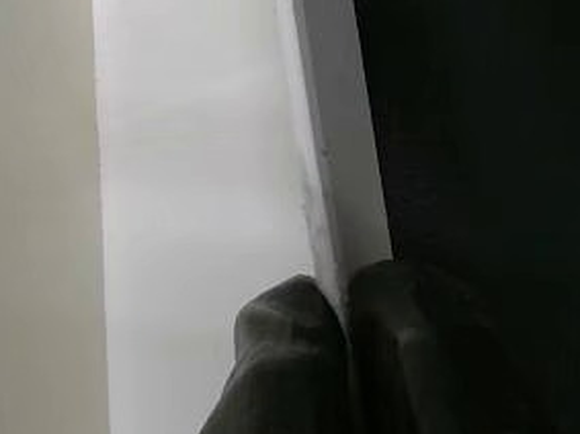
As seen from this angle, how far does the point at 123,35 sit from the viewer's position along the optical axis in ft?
0.525

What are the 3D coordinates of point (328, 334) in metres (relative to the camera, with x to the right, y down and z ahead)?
(0.004, 0.011, 0.079)

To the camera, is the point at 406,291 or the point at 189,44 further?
the point at 189,44

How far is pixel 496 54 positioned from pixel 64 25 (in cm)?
8.4

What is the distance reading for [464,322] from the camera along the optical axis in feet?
0.246

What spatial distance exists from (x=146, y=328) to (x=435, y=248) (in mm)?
50

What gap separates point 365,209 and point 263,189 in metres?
0.034

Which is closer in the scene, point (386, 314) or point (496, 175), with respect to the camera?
point (386, 314)

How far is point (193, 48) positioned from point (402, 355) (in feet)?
0.308

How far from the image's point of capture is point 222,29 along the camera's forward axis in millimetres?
145

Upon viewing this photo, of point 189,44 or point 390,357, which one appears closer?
point 390,357

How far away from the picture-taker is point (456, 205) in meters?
0.117

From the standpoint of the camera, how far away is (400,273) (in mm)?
87

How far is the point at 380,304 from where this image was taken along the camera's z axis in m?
0.080

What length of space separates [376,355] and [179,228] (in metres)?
0.073

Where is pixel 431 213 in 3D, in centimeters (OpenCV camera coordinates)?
(2.0, 0.0, 11.8)

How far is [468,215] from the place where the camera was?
0.382 feet

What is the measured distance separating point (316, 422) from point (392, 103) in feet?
0.225

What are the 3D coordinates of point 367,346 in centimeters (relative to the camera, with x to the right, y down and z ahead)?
(0.7, 1.2, 7.7)

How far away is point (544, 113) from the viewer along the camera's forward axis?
0.382ft

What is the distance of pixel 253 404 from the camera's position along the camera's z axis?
2.68 inches
